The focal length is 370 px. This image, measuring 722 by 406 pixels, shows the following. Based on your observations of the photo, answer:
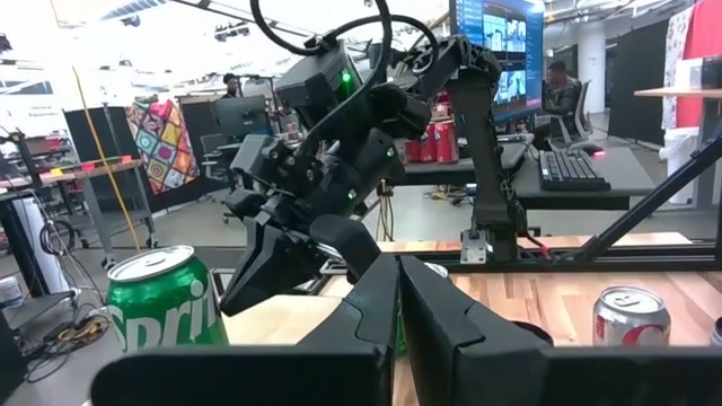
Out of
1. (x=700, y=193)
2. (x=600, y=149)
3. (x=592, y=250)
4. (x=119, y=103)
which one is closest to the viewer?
(x=592, y=250)

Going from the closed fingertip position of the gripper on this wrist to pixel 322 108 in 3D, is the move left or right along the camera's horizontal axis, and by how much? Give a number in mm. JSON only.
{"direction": "left", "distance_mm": 45}

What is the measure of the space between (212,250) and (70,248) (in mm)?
1088

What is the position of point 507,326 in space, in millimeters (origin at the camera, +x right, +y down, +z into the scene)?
(25, 21, 63)

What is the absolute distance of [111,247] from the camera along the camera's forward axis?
3.54 m

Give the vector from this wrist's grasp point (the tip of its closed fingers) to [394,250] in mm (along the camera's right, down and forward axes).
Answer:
(62, 88, 768)

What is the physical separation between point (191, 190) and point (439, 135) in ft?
16.91

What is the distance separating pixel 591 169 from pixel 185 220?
15.757 ft

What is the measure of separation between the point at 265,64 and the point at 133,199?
260.7 cm

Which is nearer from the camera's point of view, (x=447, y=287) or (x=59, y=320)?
(x=447, y=287)

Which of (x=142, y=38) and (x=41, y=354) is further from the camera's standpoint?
(x=142, y=38)

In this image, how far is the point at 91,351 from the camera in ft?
7.13

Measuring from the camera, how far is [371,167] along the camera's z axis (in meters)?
0.33

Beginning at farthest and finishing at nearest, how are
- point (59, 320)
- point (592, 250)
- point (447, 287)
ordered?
point (59, 320), point (592, 250), point (447, 287)

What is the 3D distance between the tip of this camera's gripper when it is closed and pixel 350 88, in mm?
231

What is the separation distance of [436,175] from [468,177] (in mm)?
99

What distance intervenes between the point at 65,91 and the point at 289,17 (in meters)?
2.85

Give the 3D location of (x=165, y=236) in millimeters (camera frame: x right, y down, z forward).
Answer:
(-2315, 349, 4227)

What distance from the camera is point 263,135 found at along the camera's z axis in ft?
0.92

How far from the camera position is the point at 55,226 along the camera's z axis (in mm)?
2825

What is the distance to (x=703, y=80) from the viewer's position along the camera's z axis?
227.4cm

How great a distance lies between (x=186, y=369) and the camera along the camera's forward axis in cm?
3.4

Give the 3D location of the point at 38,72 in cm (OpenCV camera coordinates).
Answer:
(-384.9, -158.1, 428.0)

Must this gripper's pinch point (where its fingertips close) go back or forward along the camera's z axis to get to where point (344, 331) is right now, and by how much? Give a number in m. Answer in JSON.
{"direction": "back", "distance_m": 0.048}

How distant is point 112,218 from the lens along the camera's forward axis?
373.3 centimetres

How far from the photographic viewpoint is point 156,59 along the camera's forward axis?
4883mm

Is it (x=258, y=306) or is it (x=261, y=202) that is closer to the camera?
(x=261, y=202)
